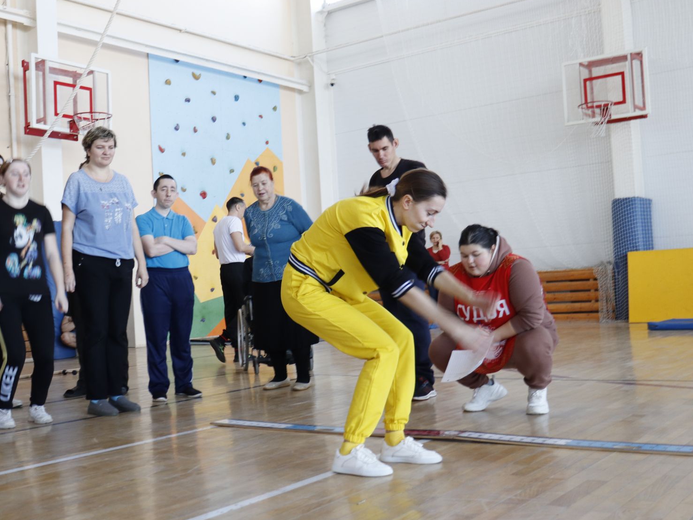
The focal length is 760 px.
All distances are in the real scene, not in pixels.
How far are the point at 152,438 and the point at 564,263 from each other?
24.7 feet

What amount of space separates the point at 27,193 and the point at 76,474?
5.16 ft

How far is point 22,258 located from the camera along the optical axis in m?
3.61

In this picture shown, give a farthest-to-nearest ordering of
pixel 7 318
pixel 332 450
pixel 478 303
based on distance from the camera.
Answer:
1. pixel 7 318
2. pixel 332 450
3. pixel 478 303

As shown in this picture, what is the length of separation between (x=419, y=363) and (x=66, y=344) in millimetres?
5094

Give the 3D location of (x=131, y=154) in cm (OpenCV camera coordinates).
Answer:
(-263, -128, 930)

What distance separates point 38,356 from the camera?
365cm

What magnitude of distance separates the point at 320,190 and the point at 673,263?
5.17 m

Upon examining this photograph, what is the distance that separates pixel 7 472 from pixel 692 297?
7927 millimetres

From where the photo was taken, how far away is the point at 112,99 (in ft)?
30.0

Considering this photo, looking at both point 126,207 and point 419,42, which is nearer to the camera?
point 126,207

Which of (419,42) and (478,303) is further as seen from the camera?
(419,42)

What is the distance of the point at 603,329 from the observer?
8151mm

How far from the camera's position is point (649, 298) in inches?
354

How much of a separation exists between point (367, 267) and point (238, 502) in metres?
0.82

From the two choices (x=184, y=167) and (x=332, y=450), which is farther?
(x=184, y=167)

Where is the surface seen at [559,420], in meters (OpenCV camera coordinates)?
(0.91, 0.68, 3.27)

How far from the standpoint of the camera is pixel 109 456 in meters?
2.95

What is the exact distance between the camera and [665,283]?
8.92 m

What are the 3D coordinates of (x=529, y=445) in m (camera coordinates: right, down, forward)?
(0.67, 0.68, 2.78)

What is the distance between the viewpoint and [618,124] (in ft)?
31.3

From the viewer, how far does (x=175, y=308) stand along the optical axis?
4.32 meters

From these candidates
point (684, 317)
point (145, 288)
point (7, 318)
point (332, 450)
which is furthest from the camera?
point (684, 317)
